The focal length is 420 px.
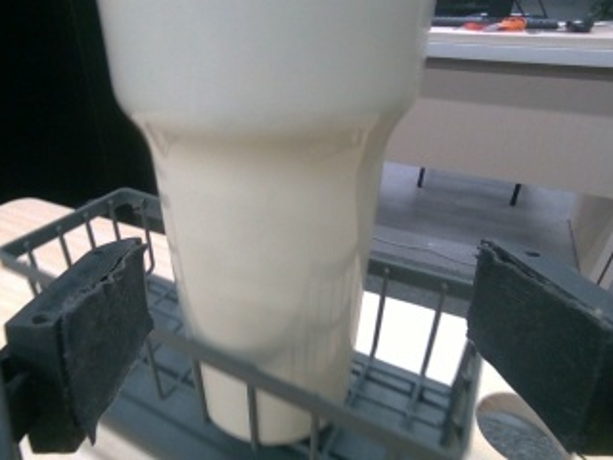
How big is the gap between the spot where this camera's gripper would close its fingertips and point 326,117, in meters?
0.036

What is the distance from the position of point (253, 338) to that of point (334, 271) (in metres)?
0.038

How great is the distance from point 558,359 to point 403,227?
169.7 cm

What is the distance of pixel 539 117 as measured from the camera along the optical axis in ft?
4.054

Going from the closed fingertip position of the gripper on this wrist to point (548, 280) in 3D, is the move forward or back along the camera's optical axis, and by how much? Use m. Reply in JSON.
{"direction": "back", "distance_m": 0.033}

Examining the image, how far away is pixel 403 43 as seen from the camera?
108 millimetres

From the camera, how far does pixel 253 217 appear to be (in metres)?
0.123

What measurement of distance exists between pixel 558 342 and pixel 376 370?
0.169 meters

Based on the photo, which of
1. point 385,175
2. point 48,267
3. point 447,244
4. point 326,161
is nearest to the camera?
point 326,161

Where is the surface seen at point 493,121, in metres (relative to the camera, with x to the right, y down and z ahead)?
(0.550, -0.322, 1.285)

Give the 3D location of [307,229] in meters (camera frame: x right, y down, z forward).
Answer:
(0.000, 0.000, 0.128)

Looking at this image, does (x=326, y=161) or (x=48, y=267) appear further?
(x=48, y=267)

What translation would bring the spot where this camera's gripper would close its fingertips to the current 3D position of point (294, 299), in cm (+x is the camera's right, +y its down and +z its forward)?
(-0.3, 1.7, 2.8)

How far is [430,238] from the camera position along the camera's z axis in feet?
5.476

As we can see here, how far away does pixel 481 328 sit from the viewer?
0.318ft

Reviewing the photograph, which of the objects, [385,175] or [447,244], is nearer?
[447,244]

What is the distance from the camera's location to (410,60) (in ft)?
0.373

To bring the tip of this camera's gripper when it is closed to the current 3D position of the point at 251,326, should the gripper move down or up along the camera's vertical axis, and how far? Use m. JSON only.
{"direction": "down", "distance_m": 0.027}

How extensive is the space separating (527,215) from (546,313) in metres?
1.996

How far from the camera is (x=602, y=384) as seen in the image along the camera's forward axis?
69mm

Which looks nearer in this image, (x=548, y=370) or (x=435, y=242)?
(x=548, y=370)

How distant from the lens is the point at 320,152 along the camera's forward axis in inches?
4.51

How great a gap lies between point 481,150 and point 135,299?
4.594 ft

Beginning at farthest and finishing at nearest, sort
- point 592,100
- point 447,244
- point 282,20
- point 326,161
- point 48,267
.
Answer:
point 447,244 > point 592,100 > point 48,267 > point 326,161 > point 282,20

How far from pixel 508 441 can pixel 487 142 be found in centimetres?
120.6

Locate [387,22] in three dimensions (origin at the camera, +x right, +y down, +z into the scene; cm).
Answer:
(1.9, -5.0, 10.1)

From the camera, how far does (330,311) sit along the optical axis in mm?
150
